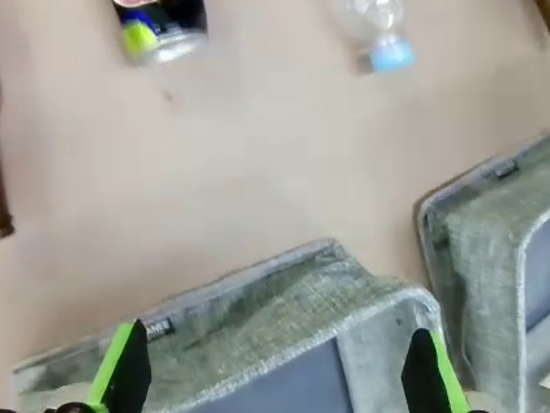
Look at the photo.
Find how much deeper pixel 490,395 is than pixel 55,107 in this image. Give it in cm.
6.8 cm

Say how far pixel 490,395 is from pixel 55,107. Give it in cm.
41.4 cm

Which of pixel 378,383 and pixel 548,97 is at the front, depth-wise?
pixel 378,383

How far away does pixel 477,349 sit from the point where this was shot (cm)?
35.8 cm

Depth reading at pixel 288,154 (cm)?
35.1 cm

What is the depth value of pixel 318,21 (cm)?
35.1 cm

